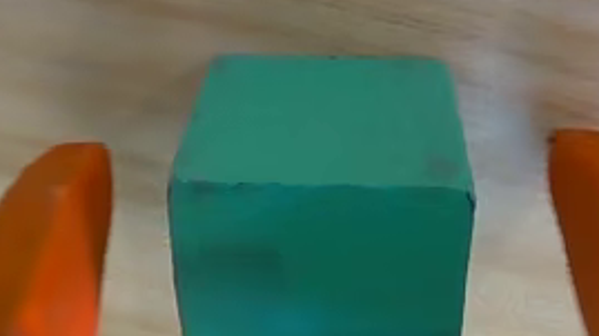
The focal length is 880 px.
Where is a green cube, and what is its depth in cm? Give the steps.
Position in the image: (321, 181)
Edge pixels: (170, 226), (470, 226)
Size in pixels = 470 − 170 = 300 px
Real size ≈ 3.9 cm
Distance = focal length × real size ÷ size in pixels = 880 × 3.9 ÷ 300 = 11.4 cm
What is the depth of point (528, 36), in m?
0.14
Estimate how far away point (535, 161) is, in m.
0.15
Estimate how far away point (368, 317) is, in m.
0.12
